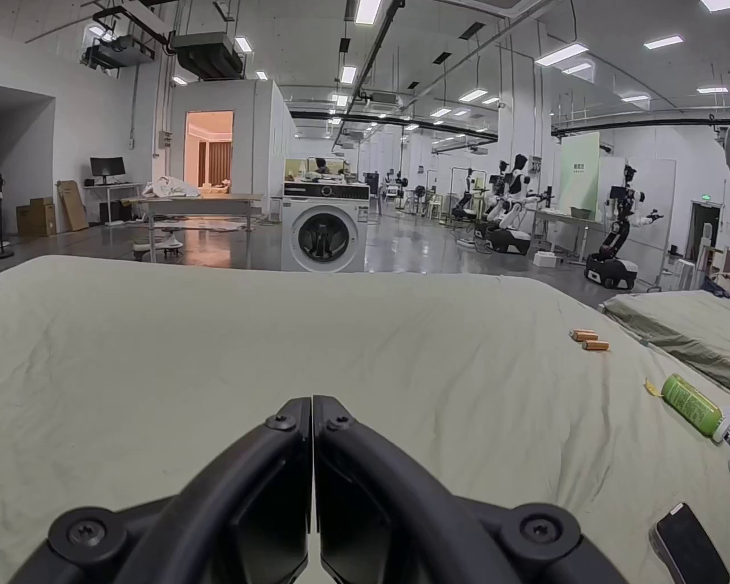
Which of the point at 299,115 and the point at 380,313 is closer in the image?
the point at 380,313

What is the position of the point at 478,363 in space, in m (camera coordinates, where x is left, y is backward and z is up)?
(-0.211, -0.569, -0.134)

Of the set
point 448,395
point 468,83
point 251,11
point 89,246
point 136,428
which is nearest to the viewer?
point 136,428

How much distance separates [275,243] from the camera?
4.489 m

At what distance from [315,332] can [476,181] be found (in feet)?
25.890

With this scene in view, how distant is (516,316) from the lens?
0.802 m

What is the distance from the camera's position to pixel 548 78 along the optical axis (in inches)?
218.66

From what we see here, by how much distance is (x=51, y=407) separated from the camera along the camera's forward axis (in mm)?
280

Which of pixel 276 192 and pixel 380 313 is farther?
pixel 276 192

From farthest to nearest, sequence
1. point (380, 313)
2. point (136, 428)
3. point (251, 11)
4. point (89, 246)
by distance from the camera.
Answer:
point (251, 11), point (89, 246), point (380, 313), point (136, 428)

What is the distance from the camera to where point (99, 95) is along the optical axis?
3.779 meters

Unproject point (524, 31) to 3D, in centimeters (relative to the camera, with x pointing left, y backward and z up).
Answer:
(-394.6, -518.2, 571.6)

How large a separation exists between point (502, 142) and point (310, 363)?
756.0cm

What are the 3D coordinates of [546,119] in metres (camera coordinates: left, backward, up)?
(-4.240, -5.859, 3.705)

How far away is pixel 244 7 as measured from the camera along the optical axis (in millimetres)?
5139

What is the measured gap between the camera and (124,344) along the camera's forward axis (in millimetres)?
472

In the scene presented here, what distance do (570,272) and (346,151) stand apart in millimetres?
6006

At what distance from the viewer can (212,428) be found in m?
0.351

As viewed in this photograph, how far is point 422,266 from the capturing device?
3706mm

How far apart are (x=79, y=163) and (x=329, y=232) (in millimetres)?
5227

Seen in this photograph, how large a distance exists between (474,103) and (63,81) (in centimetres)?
936.2

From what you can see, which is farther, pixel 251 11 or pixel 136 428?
pixel 251 11

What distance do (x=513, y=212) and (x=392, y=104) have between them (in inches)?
194.80
